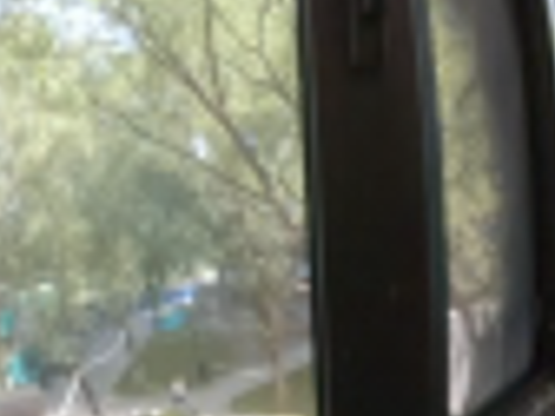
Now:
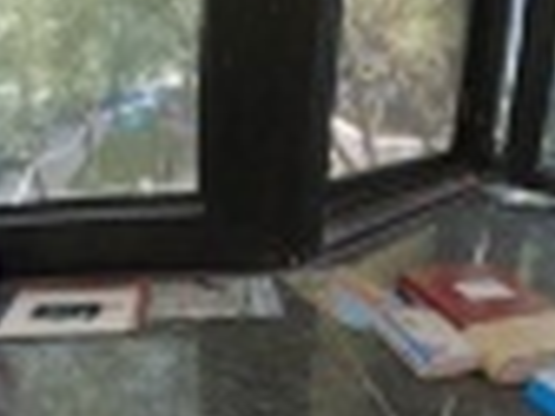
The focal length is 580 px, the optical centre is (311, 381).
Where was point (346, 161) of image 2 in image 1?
[448, 411]
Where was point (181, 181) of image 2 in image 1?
out of view
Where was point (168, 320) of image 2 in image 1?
out of view
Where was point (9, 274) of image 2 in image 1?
out of view
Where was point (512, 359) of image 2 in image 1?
out of view
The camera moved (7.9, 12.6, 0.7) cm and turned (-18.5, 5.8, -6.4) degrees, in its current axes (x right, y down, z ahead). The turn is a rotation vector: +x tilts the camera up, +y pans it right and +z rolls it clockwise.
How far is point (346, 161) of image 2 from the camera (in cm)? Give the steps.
Match in image 1: (448, 411)
Lens distortion: too large to triangulate
Estimated depth ≈ 87.1 cm
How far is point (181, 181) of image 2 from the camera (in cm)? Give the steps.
Match in image 1: out of view, so can't triangulate
Estimated depth ≈ 69.3 cm
